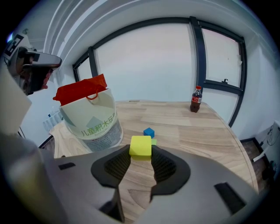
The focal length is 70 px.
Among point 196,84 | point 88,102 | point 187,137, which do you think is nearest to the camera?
point 88,102

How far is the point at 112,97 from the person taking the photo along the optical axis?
0.206 metres

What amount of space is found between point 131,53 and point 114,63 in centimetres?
33.1

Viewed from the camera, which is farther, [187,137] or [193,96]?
[193,96]

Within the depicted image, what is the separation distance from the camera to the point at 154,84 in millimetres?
863

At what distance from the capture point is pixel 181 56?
58.1 cm

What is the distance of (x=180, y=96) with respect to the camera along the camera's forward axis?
0.821m

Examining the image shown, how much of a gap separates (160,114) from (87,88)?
1.184 feet

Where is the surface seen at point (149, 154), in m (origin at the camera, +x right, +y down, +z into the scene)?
(0.014, 0.066, 0.095)

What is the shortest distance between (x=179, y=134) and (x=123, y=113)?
354 millimetres

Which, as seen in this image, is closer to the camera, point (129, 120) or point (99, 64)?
point (129, 120)

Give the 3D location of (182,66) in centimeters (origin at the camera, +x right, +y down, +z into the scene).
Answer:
(51.1, -57.0, 63.7)

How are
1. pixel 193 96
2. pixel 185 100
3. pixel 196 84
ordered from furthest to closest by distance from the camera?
pixel 185 100, pixel 196 84, pixel 193 96

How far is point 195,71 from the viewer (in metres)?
0.592

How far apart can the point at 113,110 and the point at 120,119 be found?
0.659 feet

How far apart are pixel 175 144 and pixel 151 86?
846 millimetres

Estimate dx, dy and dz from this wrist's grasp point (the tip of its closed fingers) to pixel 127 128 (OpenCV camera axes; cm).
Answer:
(-5.7, 2.0, 20.5)

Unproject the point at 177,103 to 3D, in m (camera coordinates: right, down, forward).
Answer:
(0.300, -0.078, 0.498)

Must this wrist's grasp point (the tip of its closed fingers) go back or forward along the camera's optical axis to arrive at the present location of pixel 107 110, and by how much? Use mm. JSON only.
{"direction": "forward", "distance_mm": 63}

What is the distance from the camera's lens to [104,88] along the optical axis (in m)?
0.157

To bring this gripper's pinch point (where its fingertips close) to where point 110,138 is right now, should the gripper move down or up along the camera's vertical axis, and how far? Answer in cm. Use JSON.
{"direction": "down", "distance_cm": 2.9}

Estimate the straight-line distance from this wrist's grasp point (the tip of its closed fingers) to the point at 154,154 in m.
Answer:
0.035

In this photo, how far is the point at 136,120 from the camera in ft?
1.169

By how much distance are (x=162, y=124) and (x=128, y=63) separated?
984 millimetres

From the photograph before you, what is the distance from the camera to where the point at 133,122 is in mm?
344

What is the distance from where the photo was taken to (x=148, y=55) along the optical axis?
69.9 centimetres

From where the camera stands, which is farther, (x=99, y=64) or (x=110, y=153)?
(x=99, y=64)
